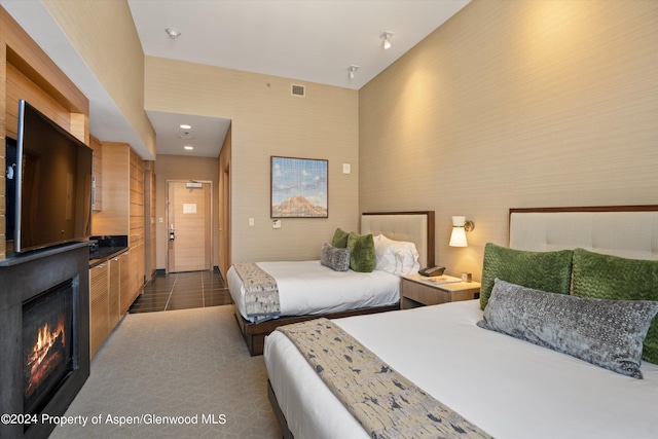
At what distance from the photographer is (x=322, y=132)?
16.4 ft

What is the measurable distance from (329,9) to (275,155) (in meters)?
2.12

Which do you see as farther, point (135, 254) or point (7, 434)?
point (135, 254)

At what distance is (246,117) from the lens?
15.1ft

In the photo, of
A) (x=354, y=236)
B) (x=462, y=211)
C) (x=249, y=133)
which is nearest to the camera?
(x=462, y=211)

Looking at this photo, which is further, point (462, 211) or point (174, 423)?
point (462, 211)

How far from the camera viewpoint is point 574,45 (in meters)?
2.22

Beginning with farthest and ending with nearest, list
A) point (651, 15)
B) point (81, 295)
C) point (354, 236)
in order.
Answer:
point (354, 236) > point (81, 295) > point (651, 15)

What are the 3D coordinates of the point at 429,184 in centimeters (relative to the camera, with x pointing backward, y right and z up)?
(-362, 115, 40)

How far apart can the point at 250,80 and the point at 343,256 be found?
2.94 meters

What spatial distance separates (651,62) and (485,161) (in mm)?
1223

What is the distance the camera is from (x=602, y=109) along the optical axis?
2.06 m

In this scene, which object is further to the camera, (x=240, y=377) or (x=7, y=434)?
(x=240, y=377)

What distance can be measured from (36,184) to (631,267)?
3116 mm

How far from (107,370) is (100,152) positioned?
2.79m

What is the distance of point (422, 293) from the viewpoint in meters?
3.03

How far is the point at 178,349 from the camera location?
10.1 feet

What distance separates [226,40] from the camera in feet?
12.3

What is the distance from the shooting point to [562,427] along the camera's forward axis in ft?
3.24

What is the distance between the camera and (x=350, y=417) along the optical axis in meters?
1.05

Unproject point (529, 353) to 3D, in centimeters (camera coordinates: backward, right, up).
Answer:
(-154, 99, -66)

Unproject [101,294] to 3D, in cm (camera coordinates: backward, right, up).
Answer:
(-300, -217, -72)

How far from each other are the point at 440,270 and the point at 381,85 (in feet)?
9.26
